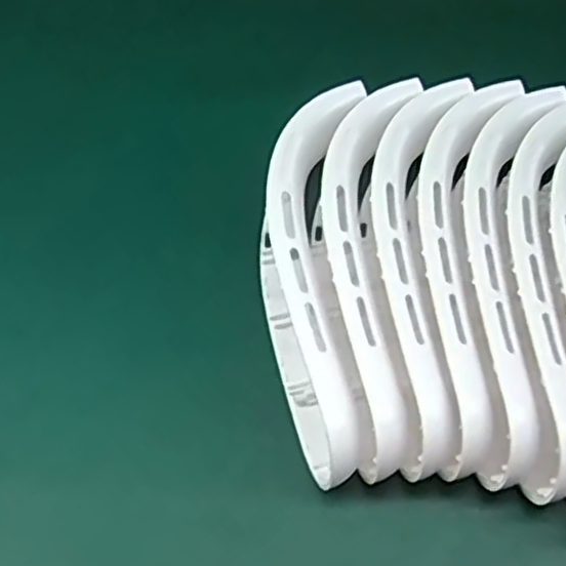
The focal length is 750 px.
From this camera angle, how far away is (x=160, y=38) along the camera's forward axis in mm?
449

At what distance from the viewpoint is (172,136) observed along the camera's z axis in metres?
0.42

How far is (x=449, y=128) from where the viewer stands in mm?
372

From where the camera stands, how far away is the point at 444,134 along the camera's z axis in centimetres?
37.3
